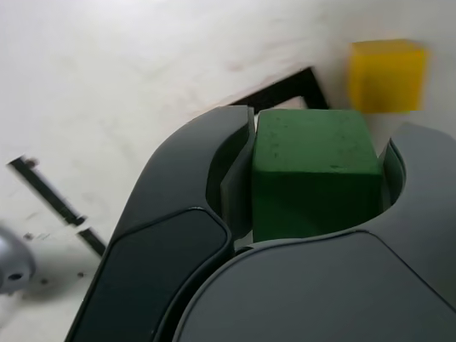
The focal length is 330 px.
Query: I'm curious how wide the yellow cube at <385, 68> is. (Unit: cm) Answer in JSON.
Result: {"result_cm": 4.7}
